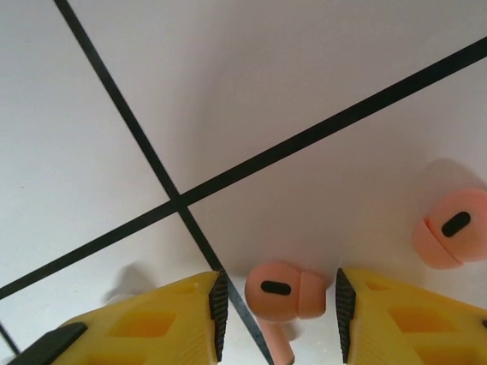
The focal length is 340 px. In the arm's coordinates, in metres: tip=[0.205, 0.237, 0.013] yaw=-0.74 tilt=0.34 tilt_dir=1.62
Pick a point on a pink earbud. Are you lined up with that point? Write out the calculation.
Pink earbud: pixel (471, 227)
Where the gripper would land: (281, 287)
Gap right in the image ≈ 0.043 m
Gap up in the image ≈ 0.024 m
Image right, in the arm's axes = (cos(yaw), sin(yaw)) = (cos(-0.74), sin(-0.74)) = (0.738, -0.674)
Image up, in the arm's axes = (-sin(yaw), cos(yaw)) = (0.674, 0.738)
Move = gap right × image right + gap up × image up = 0.043 × (0.738, -0.674) + 0.024 × (0.674, 0.738) = (0.048, -0.011) m
Goal = tip + move = (0.205, 0.237) + (0.048, -0.011) = (0.253, 0.226) m
Length of the move = √(0.048² + (-0.011)²) = 0.049 m
Lined up (within 0.02 m)? 0.049 ≥ 0.02, so no
